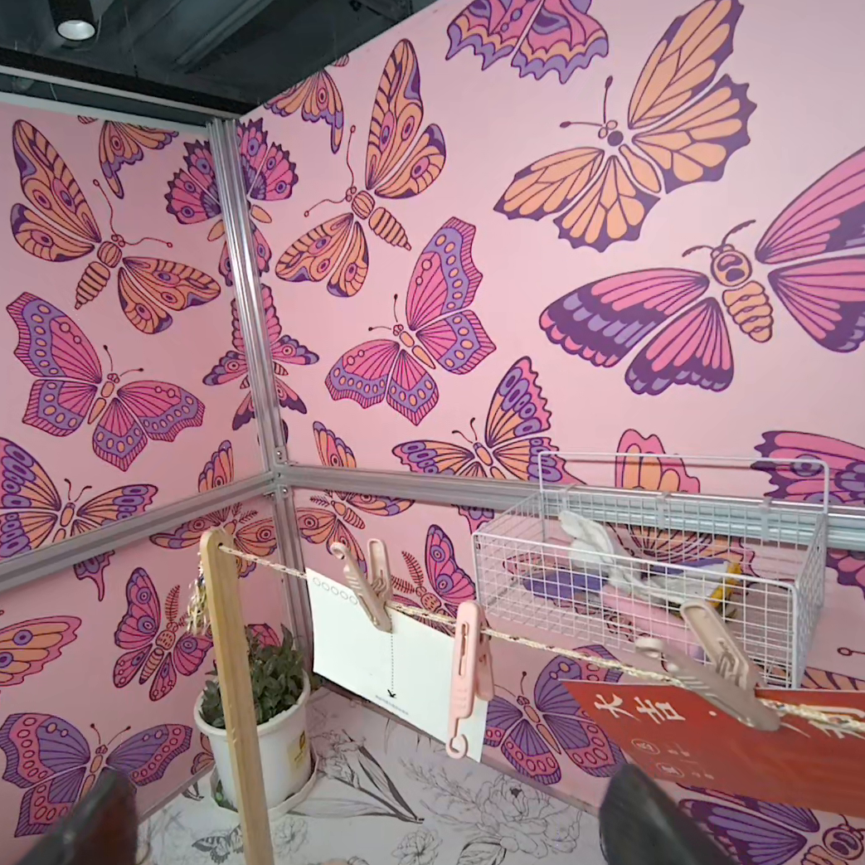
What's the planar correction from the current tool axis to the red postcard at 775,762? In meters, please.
Move 0.176 m to the right and 0.123 m down.
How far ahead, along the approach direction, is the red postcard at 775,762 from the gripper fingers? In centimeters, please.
The red postcard at 775,762 is 10.6 cm ahead.
